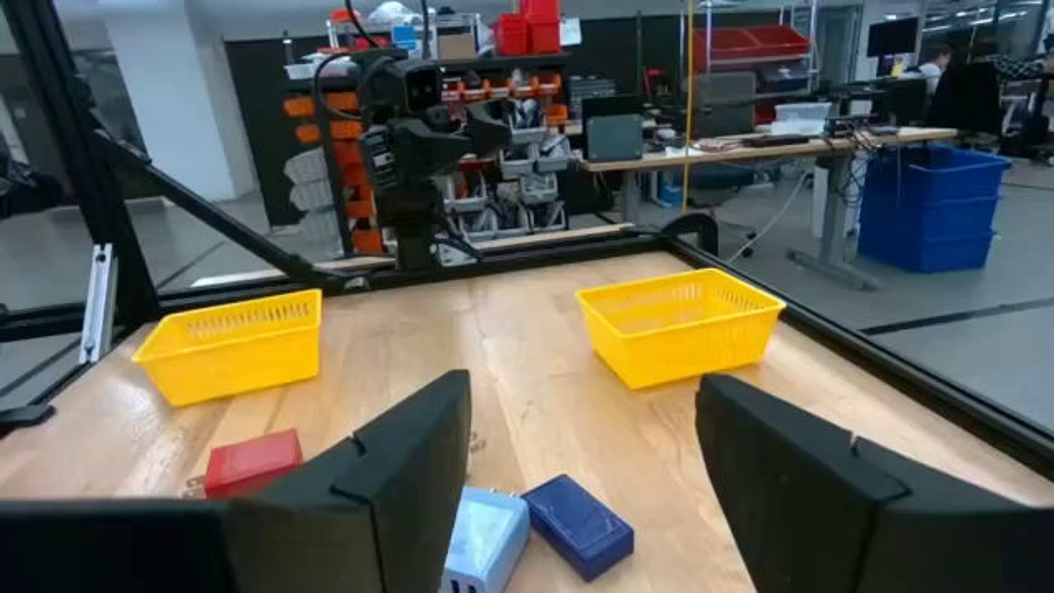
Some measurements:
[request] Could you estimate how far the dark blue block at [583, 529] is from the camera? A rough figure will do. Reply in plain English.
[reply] Looks like 28 centimetres.
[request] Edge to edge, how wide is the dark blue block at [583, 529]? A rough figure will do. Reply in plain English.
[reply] Roughly 3 centimetres.
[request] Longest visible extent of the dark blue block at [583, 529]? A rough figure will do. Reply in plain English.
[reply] About 6 centimetres, I think.
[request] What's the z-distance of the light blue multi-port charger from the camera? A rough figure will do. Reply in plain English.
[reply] That's 28 centimetres.
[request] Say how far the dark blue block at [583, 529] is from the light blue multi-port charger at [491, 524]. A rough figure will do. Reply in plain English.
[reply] I'd say 5 centimetres.
